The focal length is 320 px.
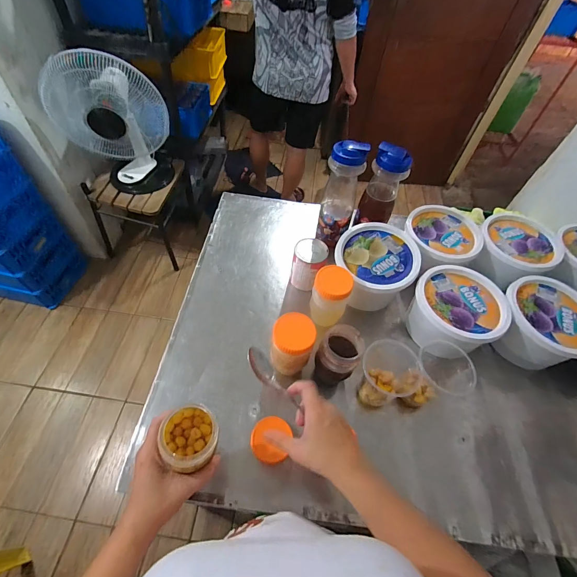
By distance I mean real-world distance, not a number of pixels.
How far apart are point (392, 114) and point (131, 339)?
2.341m

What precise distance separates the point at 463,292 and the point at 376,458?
37.0 centimetres

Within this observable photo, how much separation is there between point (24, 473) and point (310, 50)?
2.133 meters

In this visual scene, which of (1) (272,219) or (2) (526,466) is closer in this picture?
(2) (526,466)

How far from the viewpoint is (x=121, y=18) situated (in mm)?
1558

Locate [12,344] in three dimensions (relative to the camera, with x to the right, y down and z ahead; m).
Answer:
(-1.358, 0.272, 1.529)

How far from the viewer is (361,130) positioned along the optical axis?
7.321 feet

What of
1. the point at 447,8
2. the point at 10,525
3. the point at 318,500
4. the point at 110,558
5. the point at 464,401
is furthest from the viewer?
the point at 447,8

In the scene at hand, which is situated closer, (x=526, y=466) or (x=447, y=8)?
(x=526, y=466)

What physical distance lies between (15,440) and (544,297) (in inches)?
74.26

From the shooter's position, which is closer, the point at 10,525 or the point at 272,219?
the point at 272,219

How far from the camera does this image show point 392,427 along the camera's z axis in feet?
1.914

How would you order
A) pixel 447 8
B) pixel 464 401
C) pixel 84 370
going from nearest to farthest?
pixel 464 401 < pixel 84 370 < pixel 447 8

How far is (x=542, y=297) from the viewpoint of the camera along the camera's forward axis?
67.9 centimetres

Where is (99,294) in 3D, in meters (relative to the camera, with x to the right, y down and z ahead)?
(-1.062, 0.033, 1.748)

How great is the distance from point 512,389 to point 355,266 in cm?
45.3

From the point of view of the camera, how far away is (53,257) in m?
1.577

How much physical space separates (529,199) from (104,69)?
2023mm

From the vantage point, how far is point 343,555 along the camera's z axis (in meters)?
0.247

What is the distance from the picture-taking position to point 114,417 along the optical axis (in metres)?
1.373

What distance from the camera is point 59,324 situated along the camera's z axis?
162.0 centimetres

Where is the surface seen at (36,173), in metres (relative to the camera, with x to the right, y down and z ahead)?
(-1.107, -0.505, 1.351)

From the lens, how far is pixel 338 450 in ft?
1.332
